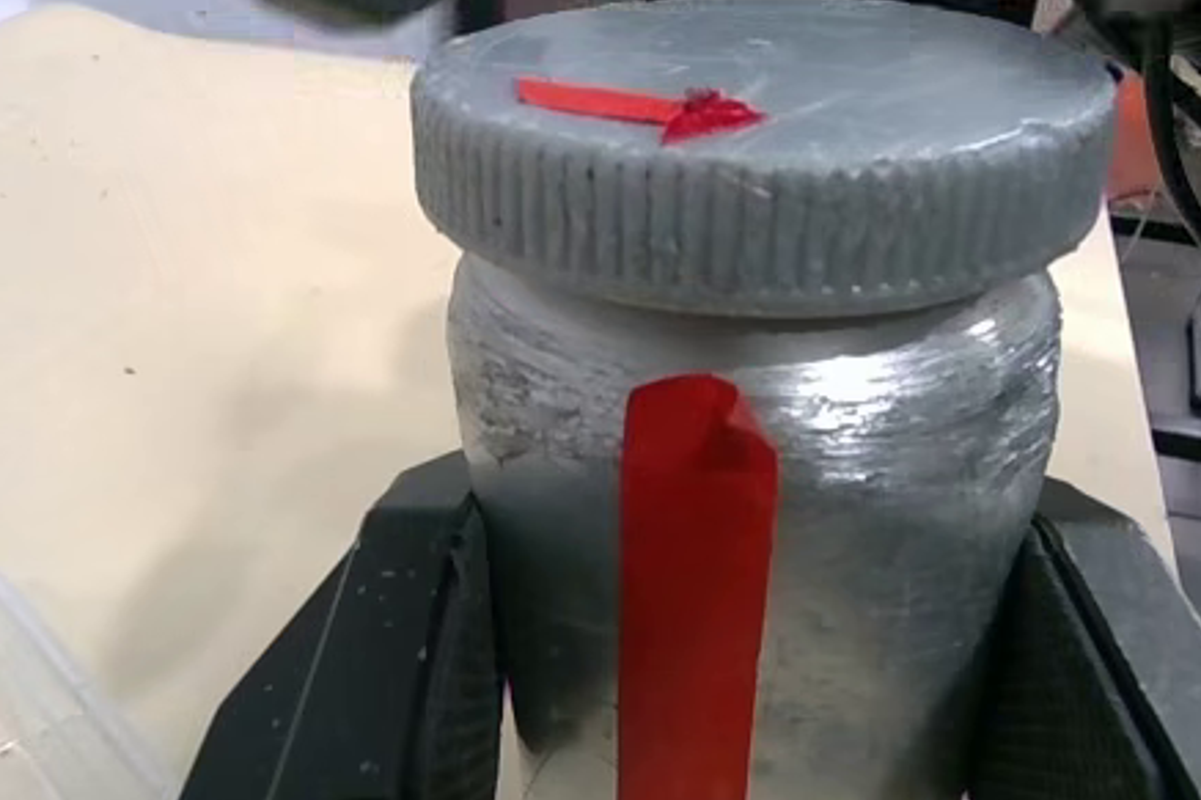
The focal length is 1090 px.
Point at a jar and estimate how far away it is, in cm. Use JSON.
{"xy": [867, 570], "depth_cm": 6.7}
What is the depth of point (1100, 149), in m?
0.066
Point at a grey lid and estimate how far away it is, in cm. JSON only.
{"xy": [784, 149], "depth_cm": 5.9}
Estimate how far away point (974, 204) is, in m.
0.060
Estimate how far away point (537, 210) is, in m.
0.063
